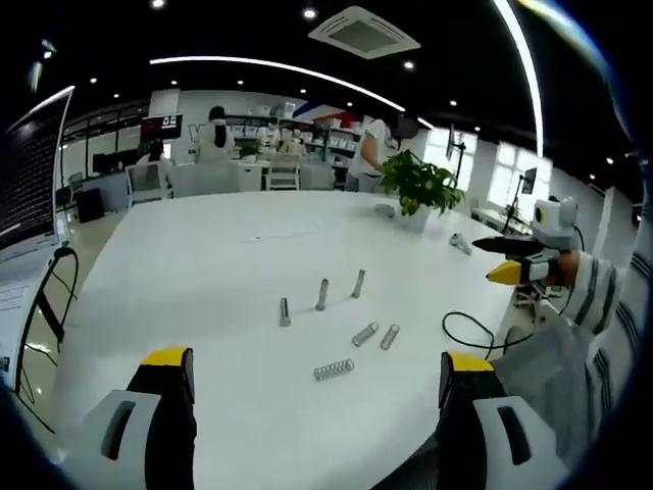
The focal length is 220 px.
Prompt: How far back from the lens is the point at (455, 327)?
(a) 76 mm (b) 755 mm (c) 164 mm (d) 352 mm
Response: d

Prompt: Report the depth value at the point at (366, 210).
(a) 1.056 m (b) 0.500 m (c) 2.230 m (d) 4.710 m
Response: a

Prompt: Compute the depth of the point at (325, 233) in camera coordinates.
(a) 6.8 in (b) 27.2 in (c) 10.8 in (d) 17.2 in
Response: b

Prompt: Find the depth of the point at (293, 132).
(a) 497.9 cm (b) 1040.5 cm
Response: a

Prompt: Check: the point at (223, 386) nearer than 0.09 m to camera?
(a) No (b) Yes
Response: a

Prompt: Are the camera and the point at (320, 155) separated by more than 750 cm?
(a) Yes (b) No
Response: b

